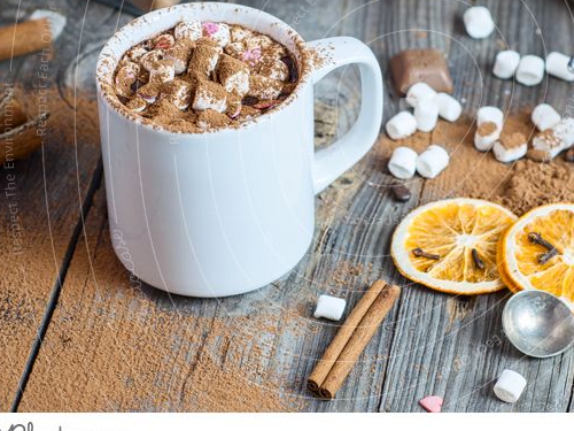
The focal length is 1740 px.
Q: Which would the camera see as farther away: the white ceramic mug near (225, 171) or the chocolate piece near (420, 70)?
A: It would be the chocolate piece.
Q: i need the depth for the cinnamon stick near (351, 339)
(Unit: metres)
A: About 0.692 m.
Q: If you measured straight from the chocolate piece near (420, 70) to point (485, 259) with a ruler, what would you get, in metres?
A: 0.119 m or so.
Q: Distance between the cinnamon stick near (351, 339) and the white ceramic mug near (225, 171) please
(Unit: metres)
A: About 0.091 m apart.
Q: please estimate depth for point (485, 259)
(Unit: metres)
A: Close to 0.718 m.
